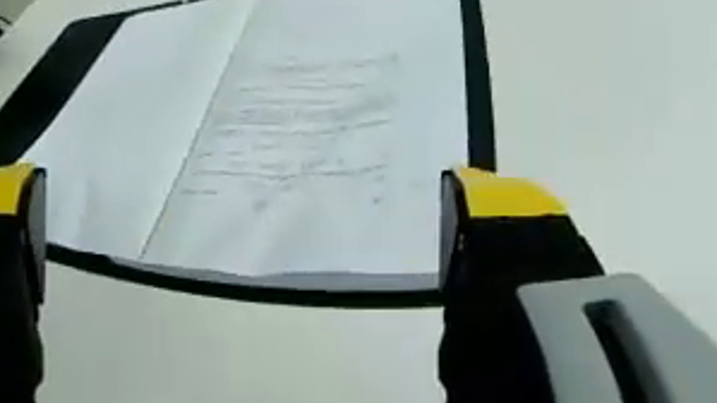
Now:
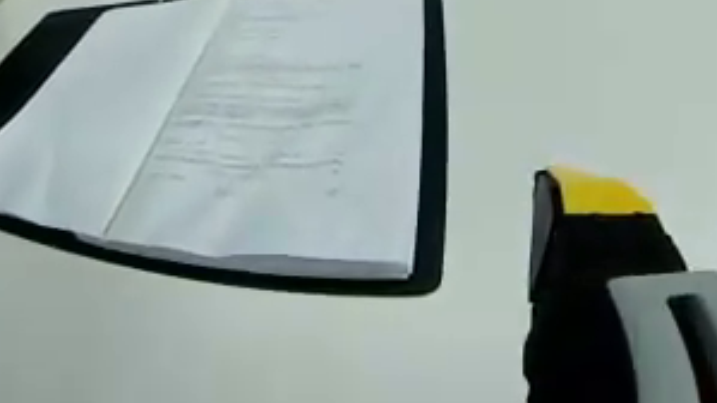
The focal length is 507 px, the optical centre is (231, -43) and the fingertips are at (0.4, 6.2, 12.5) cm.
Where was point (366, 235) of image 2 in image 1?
[415, 245]
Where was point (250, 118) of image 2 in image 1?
[286, 124]
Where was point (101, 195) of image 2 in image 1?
[136, 215]
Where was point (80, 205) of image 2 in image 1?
[115, 226]
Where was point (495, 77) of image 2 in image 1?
[537, 63]
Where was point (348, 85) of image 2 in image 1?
[387, 81]
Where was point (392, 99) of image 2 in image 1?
[433, 94]
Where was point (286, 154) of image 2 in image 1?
[326, 161]
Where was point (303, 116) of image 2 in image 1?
[341, 118]
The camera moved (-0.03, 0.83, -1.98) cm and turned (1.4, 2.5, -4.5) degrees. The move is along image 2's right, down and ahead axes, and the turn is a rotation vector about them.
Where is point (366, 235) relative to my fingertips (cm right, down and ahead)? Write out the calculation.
Match in image 1: (415, 245)
Lens distortion: too large to triangulate
Estimated depth ≈ 22.4 cm
Right of the camera ≈ 6.9 cm
Down from the camera ≈ 14.1 cm
Offset = (right, down, depth) − fingertips = (6.9, 14.1, 22.4) − (0.4, 6.2, 12.5) = (6.5, 7.9, 9.9) cm
Would the fingertips close on that exact spot? no
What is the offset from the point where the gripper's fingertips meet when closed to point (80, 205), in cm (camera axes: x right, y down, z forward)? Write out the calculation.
Match in image 1: (115, 226)
Lens distortion: too large to triangulate
Estimated depth ≈ 31.2 cm
Right of the camera ≈ -10.5 cm
Down from the camera ≈ 17.2 cm
Offset = (right, down, depth) − fingertips = (-10.5, 17.2, 31.2) − (0.4, 6.2, 12.5) = (-10.9, 11.0, 18.7) cm
Would the fingertips close on that exact spot? no
